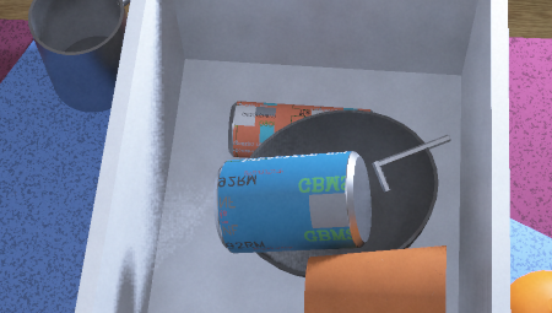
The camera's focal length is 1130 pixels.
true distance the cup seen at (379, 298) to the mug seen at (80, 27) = 47.4 cm
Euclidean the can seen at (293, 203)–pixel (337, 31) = 26.4 cm
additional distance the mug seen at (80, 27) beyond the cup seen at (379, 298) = 31.2 cm
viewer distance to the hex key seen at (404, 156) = 94.1 cm
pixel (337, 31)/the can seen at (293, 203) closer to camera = the can seen at (293, 203)
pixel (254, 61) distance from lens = 112.5 cm
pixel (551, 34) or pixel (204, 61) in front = pixel (204, 61)
